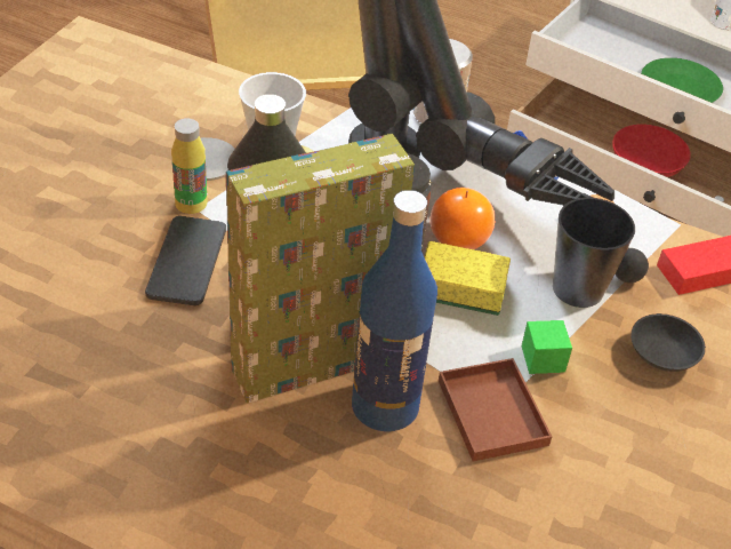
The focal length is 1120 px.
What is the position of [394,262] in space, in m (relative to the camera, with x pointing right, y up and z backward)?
(0.028, 0.012, -1.078)

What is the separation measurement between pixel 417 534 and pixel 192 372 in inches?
12.59

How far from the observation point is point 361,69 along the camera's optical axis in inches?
100.07

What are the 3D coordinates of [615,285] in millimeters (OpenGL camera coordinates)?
(314, -14, -1412)

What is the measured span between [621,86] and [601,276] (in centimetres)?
132.1

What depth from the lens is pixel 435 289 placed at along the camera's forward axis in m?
1.117

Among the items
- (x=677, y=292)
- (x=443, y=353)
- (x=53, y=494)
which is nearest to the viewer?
(x=53, y=494)

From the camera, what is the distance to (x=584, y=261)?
1313 millimetres

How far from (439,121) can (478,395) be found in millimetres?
392

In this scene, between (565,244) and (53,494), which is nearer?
(53,494)

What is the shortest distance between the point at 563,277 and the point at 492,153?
197mm

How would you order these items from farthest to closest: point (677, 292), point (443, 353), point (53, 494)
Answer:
point (677, 292)
point (443, 353)
point (53, 494)

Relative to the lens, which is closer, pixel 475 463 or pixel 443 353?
pixel 475 463

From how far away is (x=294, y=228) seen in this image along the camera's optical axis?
108.3cm

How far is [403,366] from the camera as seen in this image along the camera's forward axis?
1152mm

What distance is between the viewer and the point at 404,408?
120.6cm

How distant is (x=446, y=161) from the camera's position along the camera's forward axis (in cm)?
150.2

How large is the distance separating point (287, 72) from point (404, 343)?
1498 mm

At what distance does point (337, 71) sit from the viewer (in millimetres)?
2530

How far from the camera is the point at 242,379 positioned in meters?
1.229

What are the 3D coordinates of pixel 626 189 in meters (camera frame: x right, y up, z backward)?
(0.617, 0.201, -2.656)

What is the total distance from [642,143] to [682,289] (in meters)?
1.462
